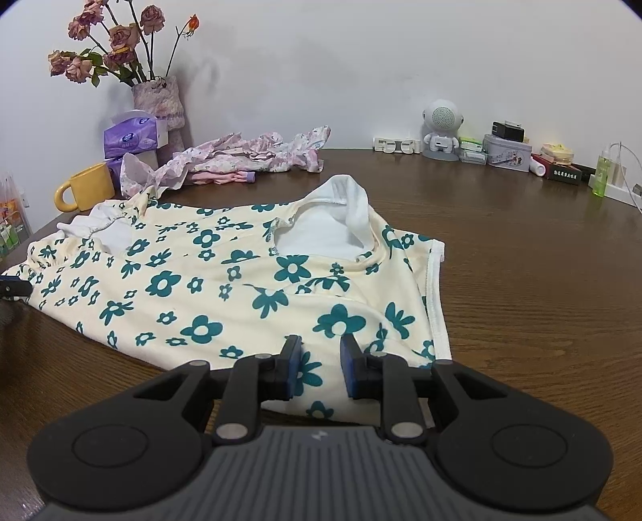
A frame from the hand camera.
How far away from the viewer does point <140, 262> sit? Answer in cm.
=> Approx. 26.6 centimetres.
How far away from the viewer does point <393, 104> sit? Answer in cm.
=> Approx. 58.5 centimetres.
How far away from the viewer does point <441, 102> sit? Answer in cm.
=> Approx. 50.9 centimetres.
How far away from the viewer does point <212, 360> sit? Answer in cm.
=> Approx. 15.0 centimetres.
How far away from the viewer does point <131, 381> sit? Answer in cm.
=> Approx. 15.5 centimetres.
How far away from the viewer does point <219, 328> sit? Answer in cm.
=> Approx. 18.2 centimetres.
